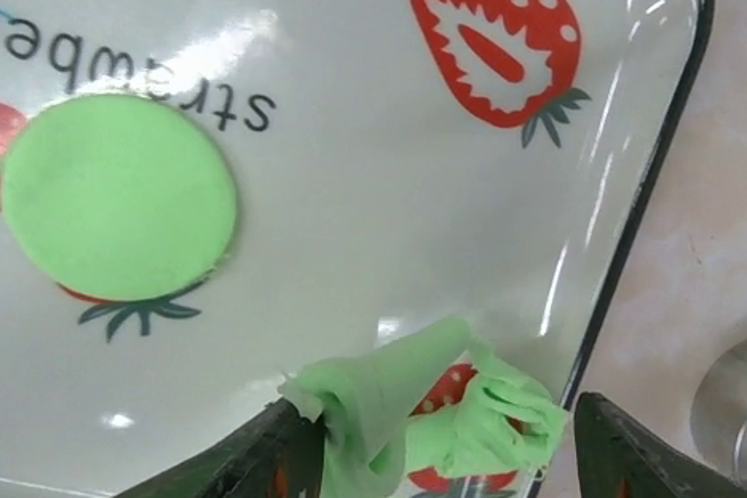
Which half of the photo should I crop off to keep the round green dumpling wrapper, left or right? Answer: Right
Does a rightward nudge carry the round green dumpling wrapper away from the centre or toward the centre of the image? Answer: Toward the centre
